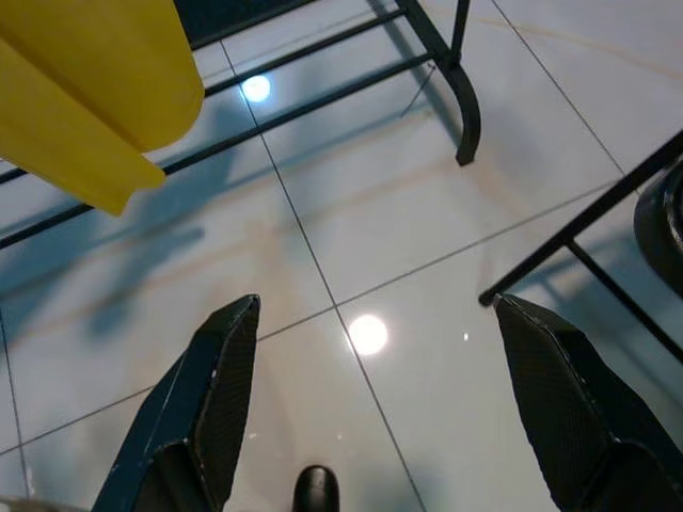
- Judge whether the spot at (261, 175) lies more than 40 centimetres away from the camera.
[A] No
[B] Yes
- [B] Yes
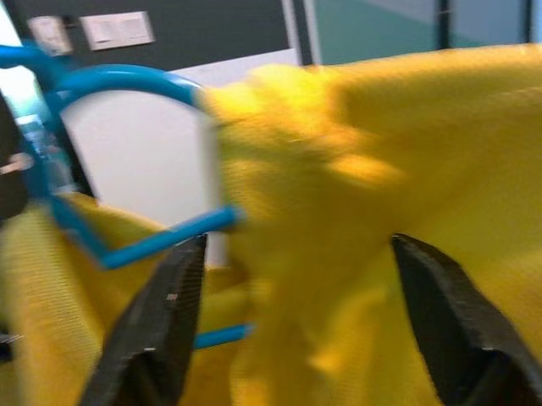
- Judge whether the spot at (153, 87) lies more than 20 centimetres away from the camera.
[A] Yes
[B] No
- [B] No
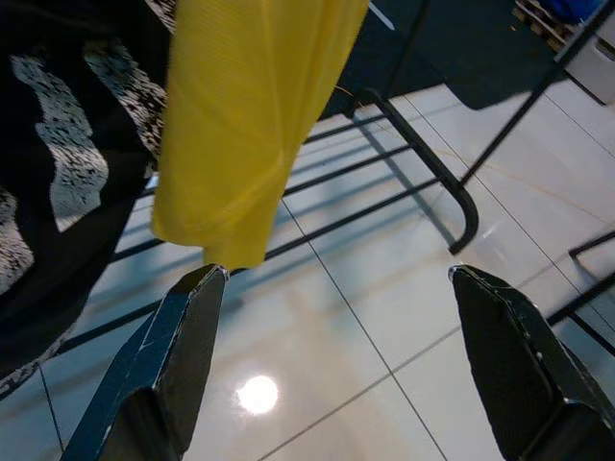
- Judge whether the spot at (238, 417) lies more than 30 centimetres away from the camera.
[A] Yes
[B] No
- [A] Yes
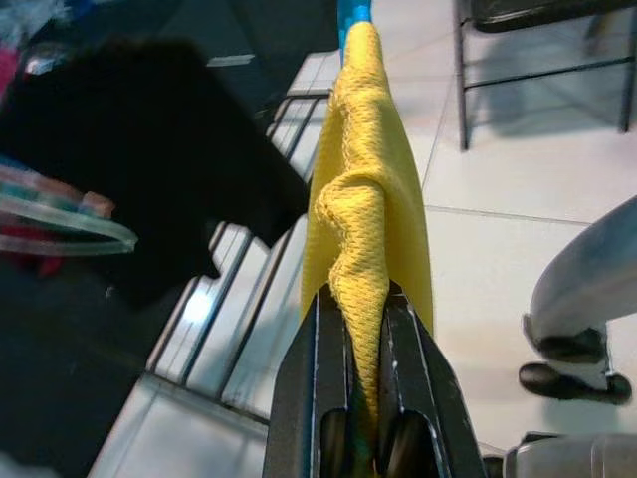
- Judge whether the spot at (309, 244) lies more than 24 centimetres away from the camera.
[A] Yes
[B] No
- [B] No
